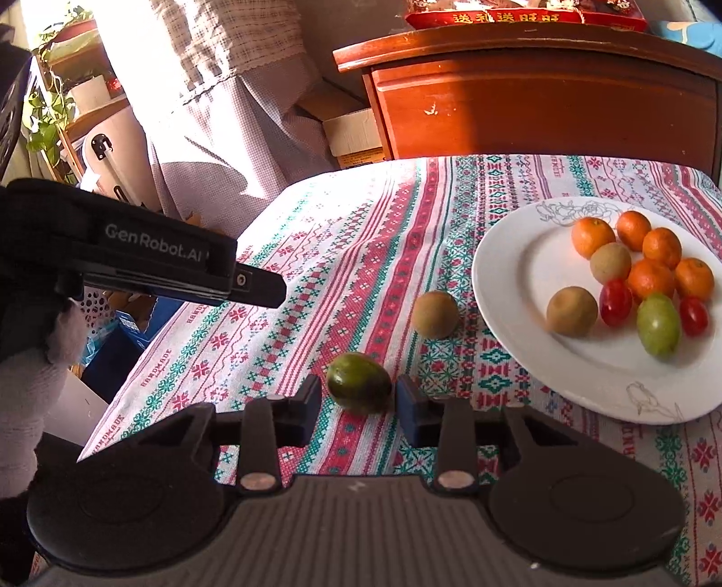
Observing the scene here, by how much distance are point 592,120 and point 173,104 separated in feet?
2.056

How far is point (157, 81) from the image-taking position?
0.421 m

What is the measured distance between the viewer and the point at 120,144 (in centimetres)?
55.9

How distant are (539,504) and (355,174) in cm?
39.0

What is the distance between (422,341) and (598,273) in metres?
0.121

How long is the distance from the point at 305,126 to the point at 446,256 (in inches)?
16.54

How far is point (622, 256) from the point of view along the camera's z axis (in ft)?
0.513

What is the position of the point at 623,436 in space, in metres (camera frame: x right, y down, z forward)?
(0.122, 0.061, 0.108)

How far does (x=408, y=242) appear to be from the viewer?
0.267 metres

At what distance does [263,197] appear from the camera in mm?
564

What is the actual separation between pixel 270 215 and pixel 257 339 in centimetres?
21.0

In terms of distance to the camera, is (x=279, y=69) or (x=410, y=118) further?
(x=279, y=69)

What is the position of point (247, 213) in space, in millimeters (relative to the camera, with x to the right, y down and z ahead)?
(-201, -167, 587)

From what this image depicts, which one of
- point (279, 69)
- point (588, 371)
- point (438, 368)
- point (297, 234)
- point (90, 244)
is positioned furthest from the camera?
point (279, 69)

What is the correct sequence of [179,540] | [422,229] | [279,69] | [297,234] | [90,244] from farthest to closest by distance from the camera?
[279,69], [297,234], [422,229], [90,244], [179,540]

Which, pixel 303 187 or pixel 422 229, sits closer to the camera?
pixel 422 229

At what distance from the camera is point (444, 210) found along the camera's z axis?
0.291 metres

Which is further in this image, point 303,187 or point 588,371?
point 303,187

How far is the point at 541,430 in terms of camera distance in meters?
0.073

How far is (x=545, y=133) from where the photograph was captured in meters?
0.296

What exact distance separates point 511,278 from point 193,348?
0.776 feet

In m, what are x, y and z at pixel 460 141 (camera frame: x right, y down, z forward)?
(0.122, -0.189, 0.347)

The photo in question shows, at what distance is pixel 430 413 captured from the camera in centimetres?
9.5
